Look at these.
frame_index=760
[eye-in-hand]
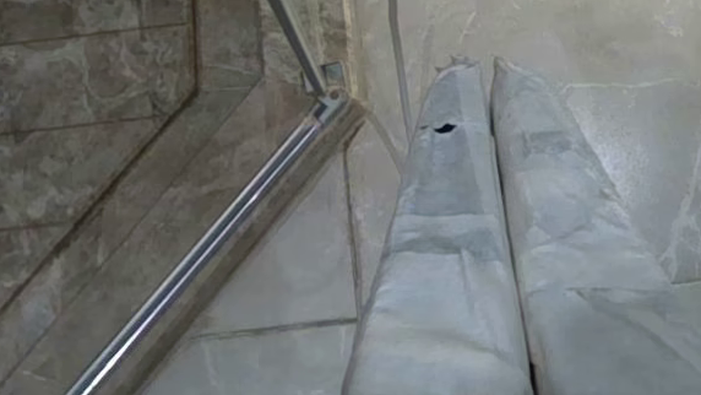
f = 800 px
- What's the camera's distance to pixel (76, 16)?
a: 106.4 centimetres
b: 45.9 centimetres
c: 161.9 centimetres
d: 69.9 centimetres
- d
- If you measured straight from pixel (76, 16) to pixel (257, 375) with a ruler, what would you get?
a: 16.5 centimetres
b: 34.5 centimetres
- b
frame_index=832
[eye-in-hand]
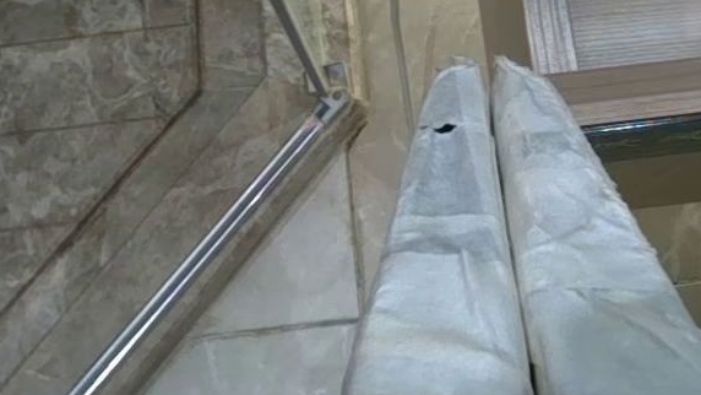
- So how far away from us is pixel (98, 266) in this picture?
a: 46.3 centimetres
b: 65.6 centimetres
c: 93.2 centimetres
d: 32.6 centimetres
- b
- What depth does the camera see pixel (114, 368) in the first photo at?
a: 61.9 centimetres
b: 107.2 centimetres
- a
